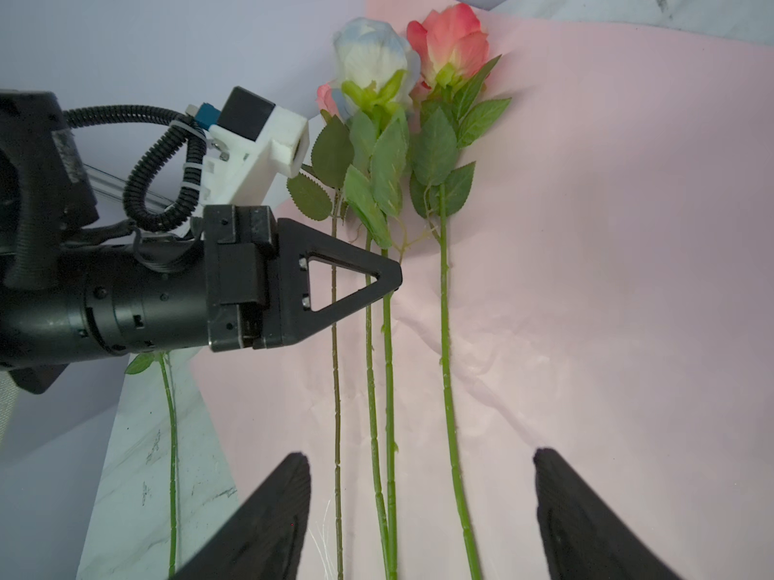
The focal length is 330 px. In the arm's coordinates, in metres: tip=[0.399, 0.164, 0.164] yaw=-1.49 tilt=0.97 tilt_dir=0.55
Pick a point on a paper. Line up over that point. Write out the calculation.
Paper: pixel (669, 234)
Spot straight below the gripper: (539, 435)
Error right in the picture ≈ 0.092 m
Error up in the picture ≈ 0.107 m
Picture right, in the arm's axes = (cos(yaw), sin(yaw)) = (cos(-1.49), sin(-1.49)) = (0.081, -0.997)
Picture up, in the arm's axes = (-sin(yaw), cos(yaw)) = (0.997, 0.081)
Move = error right · picture right + error up · picture up = 0.092 · (0.081, -0.997) + 0.107 · (0.997, 0.081) = (0.114, -0.083) m
Goal = tip + move = (0.399, 0.164) + (0.114, -0.083) = (0.513, 0.081) m
Distance to move = √(0.114² + (-0.083)²) = 0.141 m
Lined up to begin with (within 0.02 m)? 0.141 ≥ 0.02, so no
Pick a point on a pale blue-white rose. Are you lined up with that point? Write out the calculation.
Pale blue-white rose: pixel (372, 51)
Spot straight below the gripper: (539, 435)
Error right in the picture ≈ -0.053 m
Error up in the picture ≈ 0.234 m
Picture right, in the arm's axes = (cos(yaw), sin(yaw)) = (cos(-1.49), sin(-1.49)) = (0.081, -0.997)
Picture up, in the arm's axes = (-sin(yaw), cos(yaw)) = (0.997, 0.081)
Move = error right · picture right + error up · picture up = -0.053 · (0.081, -0.997) + 0.234 · (0.997, 0.081) = (0.229, 0.072) m
Goal = tip + move = (0.399, 0.164) + (0.229, 0.072) = (0.628, 0.236) m
Distance to move = √(0.229² + 0.072²) = 0.240 m
Lined up (within 0.02 m)? 0.240 ≥ 0.02, so no
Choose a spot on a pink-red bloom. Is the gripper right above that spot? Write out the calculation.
Pink-red bloom: pixel (450, 39)
Spot straight below the gripper: (539, 435)
Error right in the picture ≈ -0.016 m
Error up in the picture ≈ 0.274 m
Picture right, in the arm's axes = (cos(yaw), sin(yaw)) = (cos(-1.49), sin(-1.49)) = (0.081, -0.997)
Picture up, in the arm's axes = (-sin(yaw), cos(yaw)) = (0.997, 0.081)
Move = error right · picture right + error up · picture up = -0.016 · (0.081, -0.997) + 0.274 · (0.997, 0.081) = (0.272, 0.038) m
Goal = tip + move = (0.399, 0.164) + (0.272, 0.038) = (0.671, 0.202) m
Distance to move = √(0.272² + 0.038²) = 0.275 m
Lined up (within 0.02 m)? 0.275 ≥ 0.02, so no
